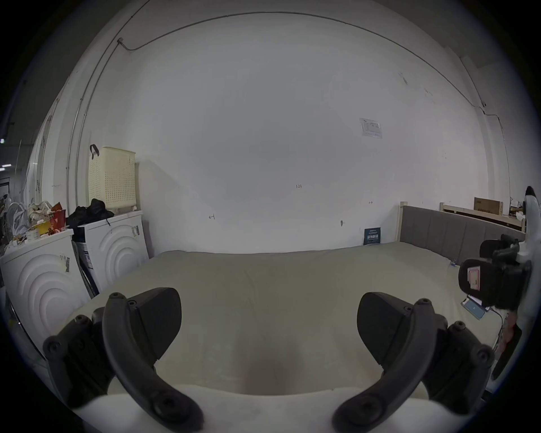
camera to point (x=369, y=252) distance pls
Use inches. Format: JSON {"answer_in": 38.3}
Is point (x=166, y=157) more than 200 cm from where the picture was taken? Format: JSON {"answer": false}
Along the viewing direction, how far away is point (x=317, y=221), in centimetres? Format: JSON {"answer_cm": 114.5}
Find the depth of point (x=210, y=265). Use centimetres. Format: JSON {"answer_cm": 91.8}
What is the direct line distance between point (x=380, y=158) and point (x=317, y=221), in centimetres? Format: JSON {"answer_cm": 78.1}
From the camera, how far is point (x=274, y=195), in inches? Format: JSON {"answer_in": 43.7}
